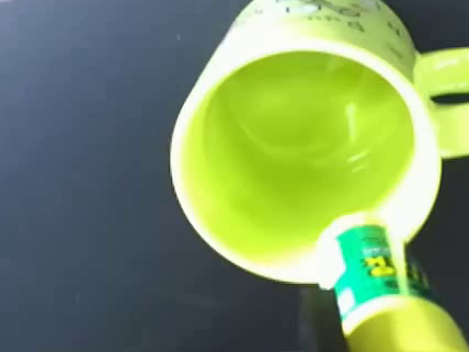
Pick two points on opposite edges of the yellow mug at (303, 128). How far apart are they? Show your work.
Real size ≈ 8.4 cm
Opposite edges: (197, 81), (437, 188)
Size in the image = sqrt((437 - 197)^2 + (188 - 81)^2) = 263 px
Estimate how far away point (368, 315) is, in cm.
16.9
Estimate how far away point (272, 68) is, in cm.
33.5
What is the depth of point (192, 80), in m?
0.349
